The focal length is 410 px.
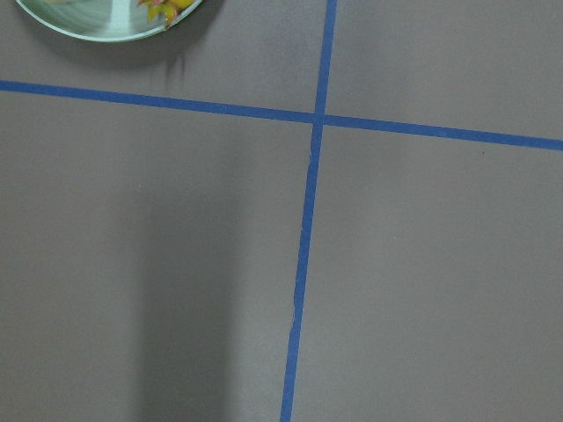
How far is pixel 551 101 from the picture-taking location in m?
0.407

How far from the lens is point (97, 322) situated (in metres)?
0.396

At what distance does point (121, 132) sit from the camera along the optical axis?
1.320ft

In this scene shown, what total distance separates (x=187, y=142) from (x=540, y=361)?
0.411 m

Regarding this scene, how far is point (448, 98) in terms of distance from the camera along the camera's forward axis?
0.406 metres

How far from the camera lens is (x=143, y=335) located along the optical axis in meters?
0.396

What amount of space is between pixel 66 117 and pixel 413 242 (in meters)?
0.366

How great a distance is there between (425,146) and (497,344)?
208 millimetres

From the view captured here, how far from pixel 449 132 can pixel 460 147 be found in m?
0.018

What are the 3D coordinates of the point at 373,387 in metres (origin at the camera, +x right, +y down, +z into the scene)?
(0.090, 0.174, 0.397)

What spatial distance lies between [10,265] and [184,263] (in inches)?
6.73

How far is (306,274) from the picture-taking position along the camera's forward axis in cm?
40.0

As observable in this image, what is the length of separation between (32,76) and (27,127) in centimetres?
5.2

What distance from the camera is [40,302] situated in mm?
396

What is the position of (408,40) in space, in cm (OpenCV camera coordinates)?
(12.8, -17.0, 40.8)

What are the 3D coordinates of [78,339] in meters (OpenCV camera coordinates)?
(-0.198, 0.127, 0.395)

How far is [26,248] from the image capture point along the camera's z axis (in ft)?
1.304

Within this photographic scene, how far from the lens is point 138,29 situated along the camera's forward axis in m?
0.398
